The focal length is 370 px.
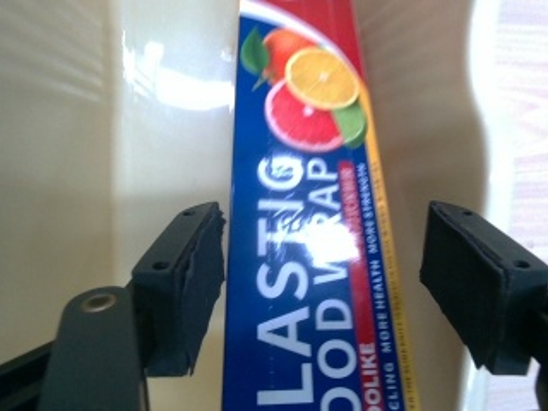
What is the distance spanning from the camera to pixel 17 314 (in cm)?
13.8

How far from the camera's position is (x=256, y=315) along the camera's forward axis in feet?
0.357

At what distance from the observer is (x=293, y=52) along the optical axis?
14.6cm

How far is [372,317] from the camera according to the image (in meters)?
0.111

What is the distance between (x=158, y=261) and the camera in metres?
0.074

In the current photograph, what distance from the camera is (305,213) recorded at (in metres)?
0.121

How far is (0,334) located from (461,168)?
162mm

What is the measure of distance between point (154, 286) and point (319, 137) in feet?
0.272

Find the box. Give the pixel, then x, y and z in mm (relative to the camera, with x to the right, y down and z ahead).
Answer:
(310, 257), at (12, 16, 116)

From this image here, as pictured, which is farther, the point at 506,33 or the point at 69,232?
the point at 506,33

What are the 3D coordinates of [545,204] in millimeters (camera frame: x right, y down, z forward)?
(218, -1, 288)

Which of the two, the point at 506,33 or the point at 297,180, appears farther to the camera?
the point at 506,33

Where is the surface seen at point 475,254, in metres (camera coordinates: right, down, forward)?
(0.041, 0.010, 0.075)

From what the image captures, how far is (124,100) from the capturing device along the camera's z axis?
0.229m

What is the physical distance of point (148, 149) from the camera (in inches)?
9.36

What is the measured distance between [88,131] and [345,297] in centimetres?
15.9

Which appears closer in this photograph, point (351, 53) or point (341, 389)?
point (341, 389)

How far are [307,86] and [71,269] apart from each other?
0.139 metres
